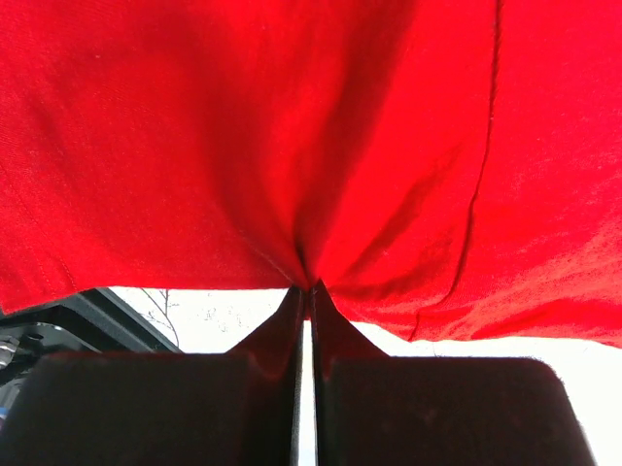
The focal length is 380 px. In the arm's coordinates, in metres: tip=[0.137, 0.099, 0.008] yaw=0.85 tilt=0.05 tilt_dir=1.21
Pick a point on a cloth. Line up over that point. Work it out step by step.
Cloth: pixel (292, 136)
Where the gripper would land: (307, 286)
Error right in the picture ≈ -0.003 m
Error up in the picture ≈ 0.068 m
Picture right, in the arm's axes = (cos(yaw), sin(yaw)) = (cos(0.85), sin(0.85)) = (0.660, 0.751)
Picture up, in the arm's axes = (-sin(yaw), cos(yaw)) = (-0.751, 0.660)
Move = error right · picture right + error up · picture up = -0.003 · (0.660, 0.751) + 0.068 · (-0.751, 0.660) = (-0.053, 0.043) m
Goal = tip + move = (0.137, 0.099) + (-0.053, 0.043) = (0.084, 0.142) m
Distance to move = √((-0.053)² + 0.043²) = 0.068 m
Lined up before moving (within 0.02 m)? 0.068 ≥ 0.02, so no
